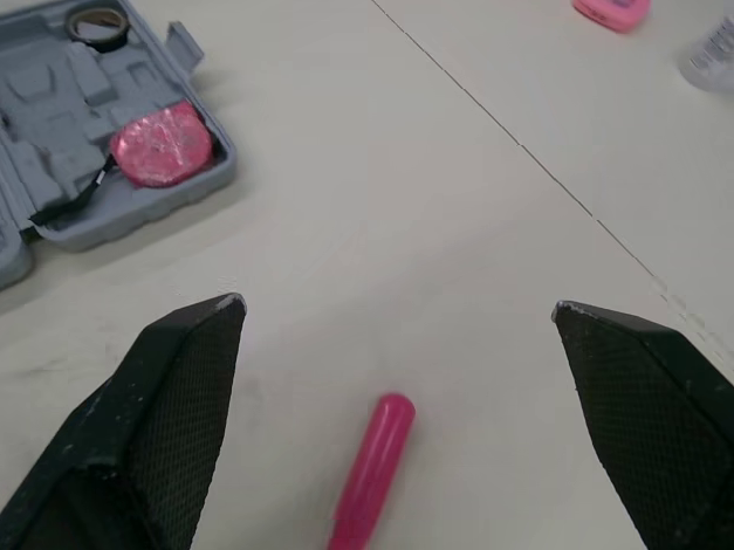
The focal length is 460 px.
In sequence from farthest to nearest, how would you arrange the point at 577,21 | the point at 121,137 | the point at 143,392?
the point at 577,21 → the point at 121,137 → the point at 143,392

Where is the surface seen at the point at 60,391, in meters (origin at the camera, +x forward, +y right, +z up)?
(0.227, -0.154, -0.059)

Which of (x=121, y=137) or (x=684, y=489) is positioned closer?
(x=684, y=489)

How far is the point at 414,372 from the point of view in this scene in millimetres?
251

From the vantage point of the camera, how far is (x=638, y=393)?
72 millimetres

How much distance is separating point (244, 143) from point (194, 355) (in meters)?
0.26

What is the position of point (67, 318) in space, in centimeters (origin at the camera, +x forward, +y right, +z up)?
(24.3, -16.2, -2.4)

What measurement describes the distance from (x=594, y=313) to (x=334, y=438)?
0.569 ft

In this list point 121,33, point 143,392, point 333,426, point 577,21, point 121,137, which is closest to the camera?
point 143,392

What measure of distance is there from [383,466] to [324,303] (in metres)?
0.10

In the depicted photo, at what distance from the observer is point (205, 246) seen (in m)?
0.27

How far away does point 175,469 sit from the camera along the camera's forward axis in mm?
64

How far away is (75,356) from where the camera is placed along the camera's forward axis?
23.5 cm

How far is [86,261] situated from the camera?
0.26 metres

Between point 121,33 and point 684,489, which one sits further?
point 121,33

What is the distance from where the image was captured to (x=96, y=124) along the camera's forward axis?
0.948ft

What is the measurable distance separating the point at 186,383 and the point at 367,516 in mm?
164

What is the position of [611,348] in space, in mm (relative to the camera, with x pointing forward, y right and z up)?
(80, 43, -13)

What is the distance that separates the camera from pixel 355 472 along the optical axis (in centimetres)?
21.3

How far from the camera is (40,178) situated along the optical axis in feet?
0.86

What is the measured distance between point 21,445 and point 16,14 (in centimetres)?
29.1

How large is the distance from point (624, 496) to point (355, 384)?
0.18m

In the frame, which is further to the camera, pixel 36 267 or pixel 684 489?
pixel 36 267
